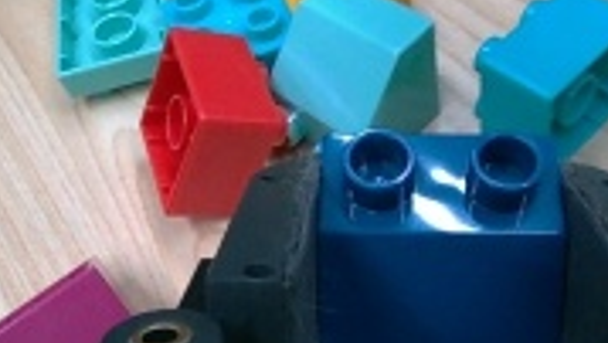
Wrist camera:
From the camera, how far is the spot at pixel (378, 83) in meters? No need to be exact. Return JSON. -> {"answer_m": 0.16}
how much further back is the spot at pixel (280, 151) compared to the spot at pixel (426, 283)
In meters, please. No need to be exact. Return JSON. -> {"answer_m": 0.09}
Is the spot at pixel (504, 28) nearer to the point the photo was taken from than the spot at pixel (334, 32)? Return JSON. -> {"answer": false}
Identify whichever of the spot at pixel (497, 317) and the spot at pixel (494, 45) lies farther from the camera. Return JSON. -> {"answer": "spot at pixel (494, 45)"}
